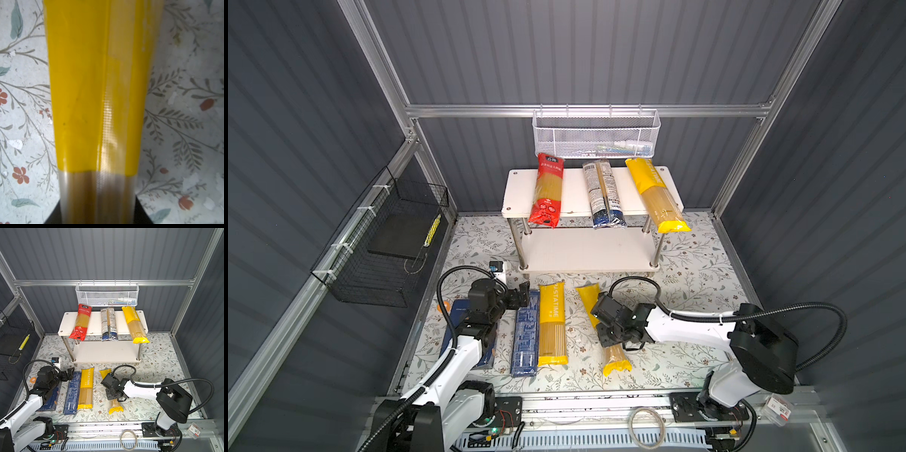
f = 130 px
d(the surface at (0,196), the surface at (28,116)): 8.8 centimeters
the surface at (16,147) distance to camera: 11.3 centimeters
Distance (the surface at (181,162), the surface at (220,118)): 4.3 centimeters
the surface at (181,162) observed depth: 11.1 centimeters
